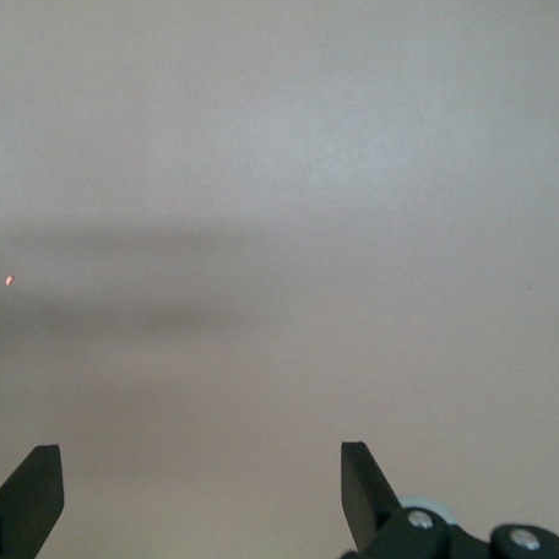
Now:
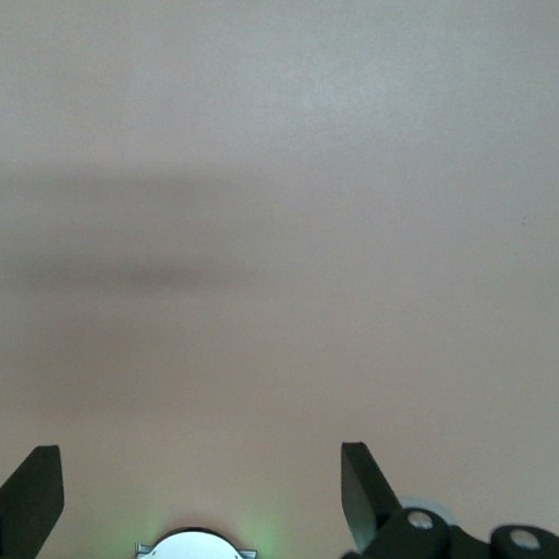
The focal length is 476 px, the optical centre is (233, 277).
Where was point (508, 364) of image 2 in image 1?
[525, 429]
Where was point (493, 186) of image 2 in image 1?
[497, 253]
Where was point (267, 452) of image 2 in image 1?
[284, 522]
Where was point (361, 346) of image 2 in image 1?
[375, 411]
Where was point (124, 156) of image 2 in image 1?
[144, 230]
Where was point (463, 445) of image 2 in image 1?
[486, 514]
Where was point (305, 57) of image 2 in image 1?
[312, 138]
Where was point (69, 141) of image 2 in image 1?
[93, 217]
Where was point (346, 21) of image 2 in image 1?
[349, 106]
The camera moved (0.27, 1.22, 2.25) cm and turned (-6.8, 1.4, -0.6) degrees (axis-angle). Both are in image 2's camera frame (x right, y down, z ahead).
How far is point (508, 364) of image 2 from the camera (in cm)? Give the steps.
Match in image 1: (525, 429)
Lens distortion: small
With the camera's turn undone = (525, 429) rotated by (6.8, -1.4, 0.6) degrees = (500, 370)
Shift in x = 500 - 508 = -8 px, too small to triangulate
Depth: about 61.3 cm
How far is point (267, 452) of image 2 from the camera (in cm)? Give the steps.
Match in image 1: (284, 522)
Lens distortion: small
With the camera's turn undone = (284, 522) rotated by (6.8, -1.4, 0.6) degrees = (268, 454)
Shift in y = 454 - 452 = 2 px, too small to triangulate
Depth: about 66.0 cm
